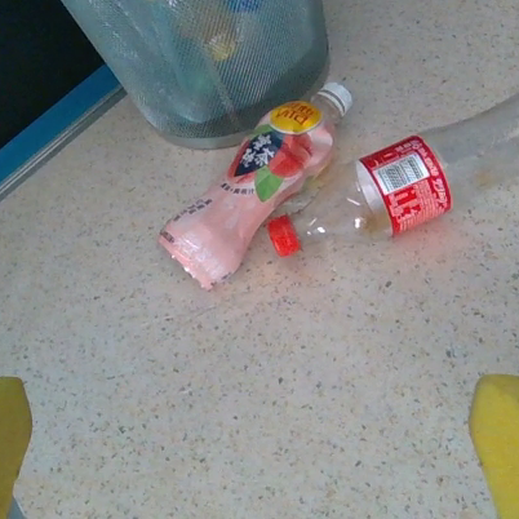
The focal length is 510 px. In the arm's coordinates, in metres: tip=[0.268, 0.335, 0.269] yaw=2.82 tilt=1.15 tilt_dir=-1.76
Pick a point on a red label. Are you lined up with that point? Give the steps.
Red label: at (407, 171)
Where the gripper would land, going straight down: below the picture
Error right in the picture ~ 0.063 m
Error up in the picture ~ 0.211 m
Picture right, in the arm's axes = (cos(yaw), sin(yaw)) = (cos(2.82), sin(2.82)) = (-0.949, 0.316)
Picture up, in the arm's axes = (-sin(yaw), cos(yaw)) = (-0.316, -0.949)
Move = error right * picture right + error up * picture up = 0.063 * (-0.949, 0.316) + 0.211 * (-0.316, -0.949) = (-0.126, -0.180) m
Goal = tip + move = (0.268, 0.335) + (-0.126, -0.180) = (0.142, 0.155) m
Length of the move = sqrt((-0.126)**2 + (-0.180)**2) = 0.220 m
Lined up (within 0.02 m)? 0.220 >= 0.02, so no
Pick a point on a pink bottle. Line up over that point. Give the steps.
Pink bottle: at (288, 147)
Where the gripper would land, going straight down: below the picture
Error right in the picture ~ -0.019 m
Error up in the picture ~ 0.256 m
Picture right, in the arm's axes = (cos(yaw), sin(yaw)) = (cos(2.82), sin(2.82)) = (-0.949, 0.316)
Picture up, in the arm's axes = (-sin(yaw), cos(yaw)) = (-0.316, -0.949)
Move = error right * picture right + error up * picture up = -0.019 * (-0.949, 0.316) + 0.256 * (-0.316, -0.949) = (-0.063, -0.249) m
Goal = tip + move = (0.268, 0.335) + (-0.063, -0.249) = (0.205, 0.086) m
Length of the move = sqrt((-0.063)**2 + (-0.249)**2) = 0.257 m
Lined up to begin with (within 0.02 m)? 0.257 >= 0.02, so no
